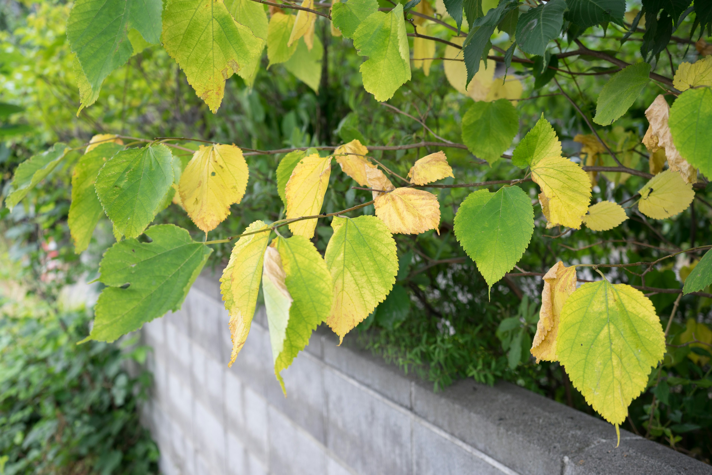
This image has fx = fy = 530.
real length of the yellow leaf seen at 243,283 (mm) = 100
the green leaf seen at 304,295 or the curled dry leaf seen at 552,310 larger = green leaf
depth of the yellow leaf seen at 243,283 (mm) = 351
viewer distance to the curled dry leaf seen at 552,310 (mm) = 384
